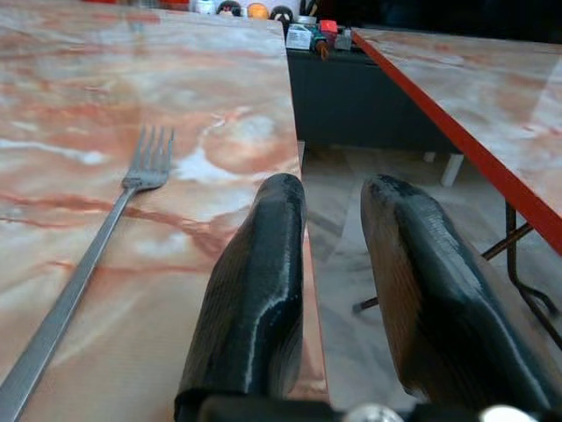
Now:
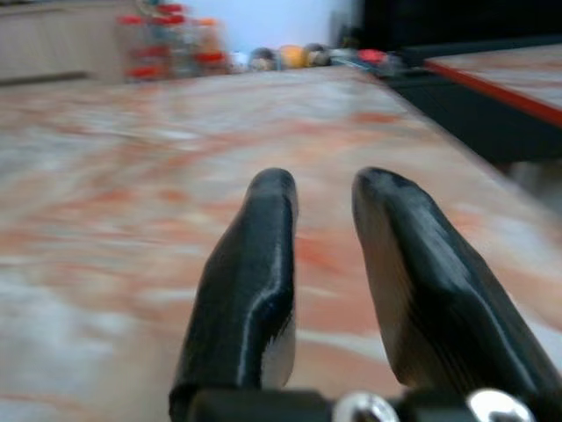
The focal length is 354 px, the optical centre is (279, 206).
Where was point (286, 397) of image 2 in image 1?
on the gripper
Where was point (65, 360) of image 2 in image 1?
out of view
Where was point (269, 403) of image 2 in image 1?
on the gripper
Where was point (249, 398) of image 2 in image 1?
on the gripper
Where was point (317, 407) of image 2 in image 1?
on the gripper
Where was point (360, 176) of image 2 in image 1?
on the gripper
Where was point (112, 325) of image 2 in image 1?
out of view
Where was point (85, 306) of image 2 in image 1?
out of view
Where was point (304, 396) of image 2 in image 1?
on the gripper
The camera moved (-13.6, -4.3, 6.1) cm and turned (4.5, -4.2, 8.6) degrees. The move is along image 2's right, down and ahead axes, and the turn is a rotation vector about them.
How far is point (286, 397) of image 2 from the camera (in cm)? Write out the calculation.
Match in image 1: it moves with the camera, so can't triangulate
Estimated depth ~ 6.4 cm
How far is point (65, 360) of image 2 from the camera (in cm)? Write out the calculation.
Match in image 1: out of view, so can't triangulate
Estimated depth ~ 16.5 cm
